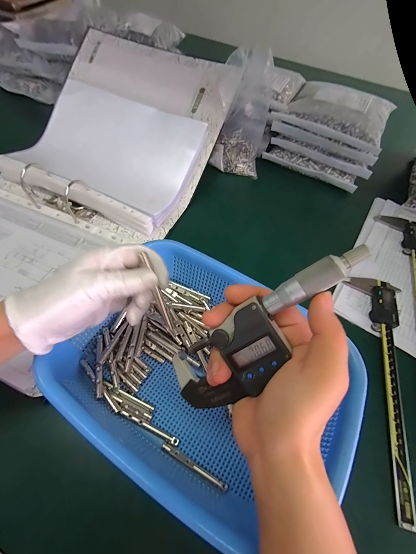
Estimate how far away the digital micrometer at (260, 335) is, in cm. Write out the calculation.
Endpoints: (184, 399), (369, 252)
Actual size: about 16.0 cm
Size in pixels = sqrt((369 - 184)^2 + (399 - 252)^2) = 236 px
Focal length: about 250 px
Depth = focal length * actual size / size in pixels = 250 * 16.0 / 236 = 16.9 cm
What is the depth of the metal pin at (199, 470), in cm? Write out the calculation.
Endpoints: (162, 444), (227, 490)
Actual size: about 7.9 cm
Size in pixels = sqrt((227 - 162)^2 + (490 - 444)^2) = 80 px
Depth = focal length * actual size / size in pixels = 250 * 7.9 / 80 = 24.7 cm
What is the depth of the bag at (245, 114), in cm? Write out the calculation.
Endpoints: (255, 47), (233, 174)
Actual size: about 25.6 cm
Size in pixels = sqrt((255 - 233)^2 + (174 - 47)^2) = 129 px
Depth = focal length * actual size / size in pixels = 250 * 25.6 / 129 = 49.6 cm
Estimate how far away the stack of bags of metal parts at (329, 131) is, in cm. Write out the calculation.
Endpoints: (269, 110), (381, 150)
Actual size: about 24.2 cm
Size in pixels = sqrt((381 - 269)^2 + (150 - 110)^2) = 119 px
Depth = focal length * actual size / size in pixels = 250 * 24.2 / 119 = 50.8 cm
